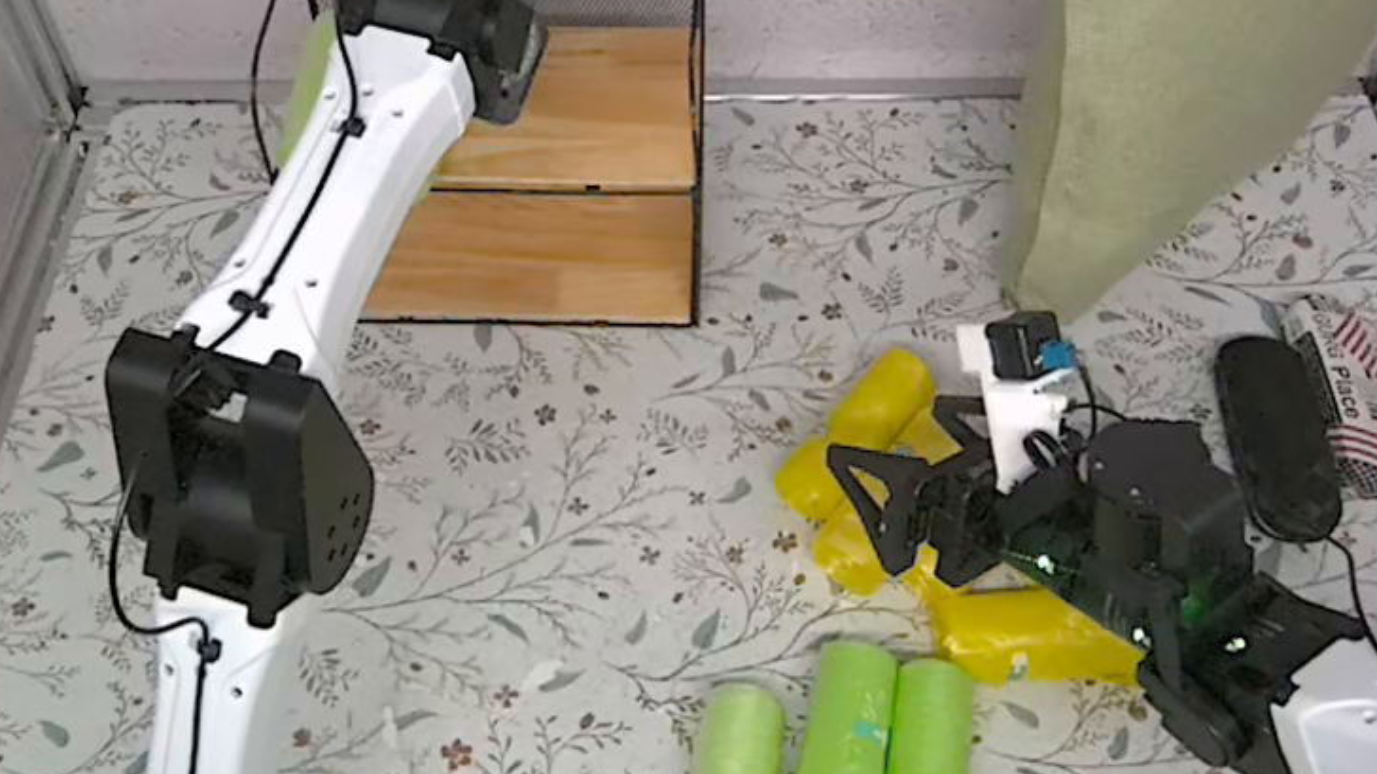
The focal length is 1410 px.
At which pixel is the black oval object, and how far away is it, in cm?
(1289, 379), 103.3 cm
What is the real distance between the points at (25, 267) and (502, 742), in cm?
58.8
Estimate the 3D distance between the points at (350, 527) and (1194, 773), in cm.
55.8
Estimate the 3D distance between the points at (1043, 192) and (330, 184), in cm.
56.5
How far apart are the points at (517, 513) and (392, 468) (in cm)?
9.8
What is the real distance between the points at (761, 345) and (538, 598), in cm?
26.1
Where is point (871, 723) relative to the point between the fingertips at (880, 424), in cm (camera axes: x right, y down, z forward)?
-0.5, 18.0, 0.6
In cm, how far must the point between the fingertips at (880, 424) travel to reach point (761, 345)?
24.3
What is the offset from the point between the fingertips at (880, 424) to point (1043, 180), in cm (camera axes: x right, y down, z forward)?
13.9, -15.0, 15.8
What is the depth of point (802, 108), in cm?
123.4
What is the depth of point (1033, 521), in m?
0.73
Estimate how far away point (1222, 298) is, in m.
1.10
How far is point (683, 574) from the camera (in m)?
0.95
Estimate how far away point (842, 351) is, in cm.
106.5
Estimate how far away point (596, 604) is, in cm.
93.6
